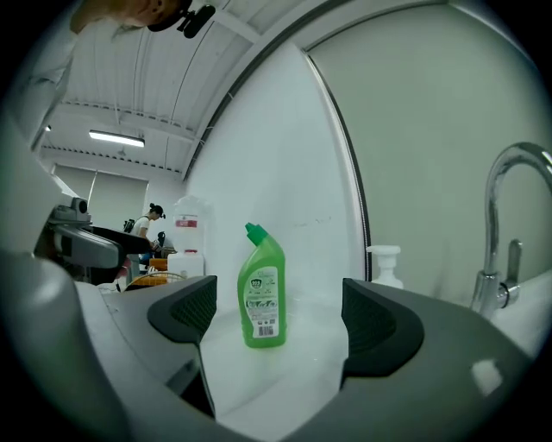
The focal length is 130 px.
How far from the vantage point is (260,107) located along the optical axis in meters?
0.64

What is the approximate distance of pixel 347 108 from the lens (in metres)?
0.41

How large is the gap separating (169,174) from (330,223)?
435.2 cm

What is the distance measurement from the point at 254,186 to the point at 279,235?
254 millimetres

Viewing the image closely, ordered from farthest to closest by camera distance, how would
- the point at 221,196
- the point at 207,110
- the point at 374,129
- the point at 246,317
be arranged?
the point at 207,110 > the point at 221,196 > the point at 374,129 > the point at 246,317

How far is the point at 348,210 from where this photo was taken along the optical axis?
0.28 metres

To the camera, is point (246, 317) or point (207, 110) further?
point (207, 110)

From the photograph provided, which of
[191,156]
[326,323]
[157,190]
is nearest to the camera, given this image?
[326,323]

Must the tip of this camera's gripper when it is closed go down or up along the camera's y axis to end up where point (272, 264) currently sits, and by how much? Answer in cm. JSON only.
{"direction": "down", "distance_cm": 2.8}

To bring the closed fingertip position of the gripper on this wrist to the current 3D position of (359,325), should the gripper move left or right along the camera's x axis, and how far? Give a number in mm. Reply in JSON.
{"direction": "right", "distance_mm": 52}

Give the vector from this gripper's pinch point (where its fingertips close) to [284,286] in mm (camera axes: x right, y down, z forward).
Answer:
(19, 70, 105)

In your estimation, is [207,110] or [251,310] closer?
[251,310]

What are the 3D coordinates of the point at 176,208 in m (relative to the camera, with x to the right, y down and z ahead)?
(-0.839, -0.058, 0.923)

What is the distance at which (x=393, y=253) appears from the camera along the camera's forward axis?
128mm

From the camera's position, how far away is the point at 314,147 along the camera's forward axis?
34.7 centimetres

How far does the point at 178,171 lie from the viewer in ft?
10.25

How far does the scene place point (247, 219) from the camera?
1.786 ft

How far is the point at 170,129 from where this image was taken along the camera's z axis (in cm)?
162.9

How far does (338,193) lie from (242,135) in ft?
2.39

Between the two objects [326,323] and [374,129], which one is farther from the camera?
[374,129]

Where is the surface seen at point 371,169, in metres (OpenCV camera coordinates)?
(0.296, -0.145, 0.348)

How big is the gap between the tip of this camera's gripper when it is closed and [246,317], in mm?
148

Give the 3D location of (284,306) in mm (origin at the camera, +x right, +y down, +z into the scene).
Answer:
(12, 160, 204)

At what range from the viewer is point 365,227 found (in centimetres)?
34.3

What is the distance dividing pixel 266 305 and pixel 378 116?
646 mm

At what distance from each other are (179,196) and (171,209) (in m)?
0.44

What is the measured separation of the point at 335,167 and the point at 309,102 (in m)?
0.30
